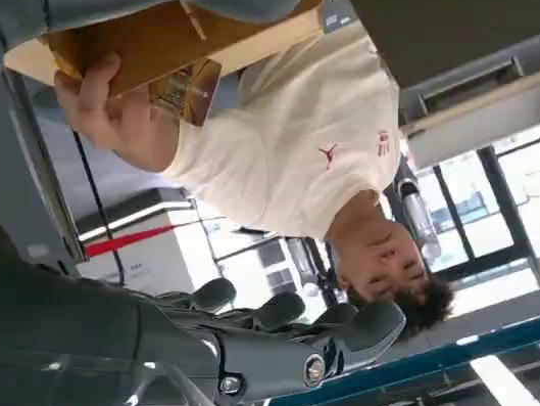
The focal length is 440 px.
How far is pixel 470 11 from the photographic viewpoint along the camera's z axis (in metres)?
0.33

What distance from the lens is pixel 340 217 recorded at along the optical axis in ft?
3.10

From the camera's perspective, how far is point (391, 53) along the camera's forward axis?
34.3 cm

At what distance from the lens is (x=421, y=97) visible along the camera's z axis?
8.751ft

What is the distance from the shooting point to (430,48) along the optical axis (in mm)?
336

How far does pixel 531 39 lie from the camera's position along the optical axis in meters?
0.32

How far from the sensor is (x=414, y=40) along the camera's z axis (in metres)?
0.34

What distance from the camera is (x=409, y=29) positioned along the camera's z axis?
13.39 inches
